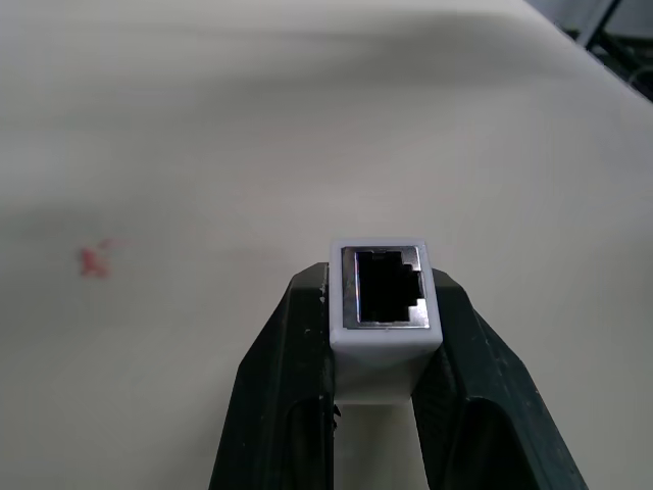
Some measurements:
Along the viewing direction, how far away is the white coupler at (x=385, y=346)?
6.6 centimeters
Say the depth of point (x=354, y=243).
7.9 centimeters
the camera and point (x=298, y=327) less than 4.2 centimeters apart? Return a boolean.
false
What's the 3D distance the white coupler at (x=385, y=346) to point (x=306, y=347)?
1.3 centimeters
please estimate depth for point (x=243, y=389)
6.2 centimeters
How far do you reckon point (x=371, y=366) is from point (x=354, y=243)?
2.3 centimeters
